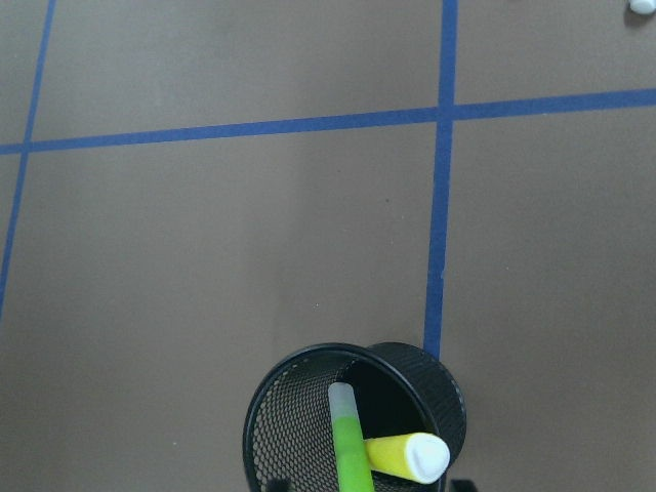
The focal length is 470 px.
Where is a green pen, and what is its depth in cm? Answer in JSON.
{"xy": [354, 472], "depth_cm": 18.0}
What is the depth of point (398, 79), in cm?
31.7
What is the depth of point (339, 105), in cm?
33.2
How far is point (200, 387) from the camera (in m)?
0.343
